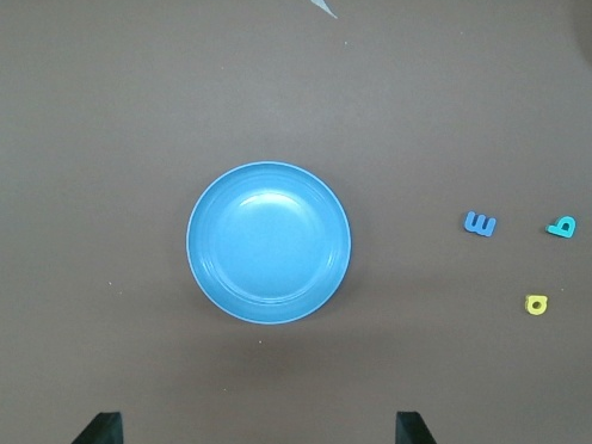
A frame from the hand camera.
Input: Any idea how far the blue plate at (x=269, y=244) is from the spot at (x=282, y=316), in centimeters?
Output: 9.1 centimeters
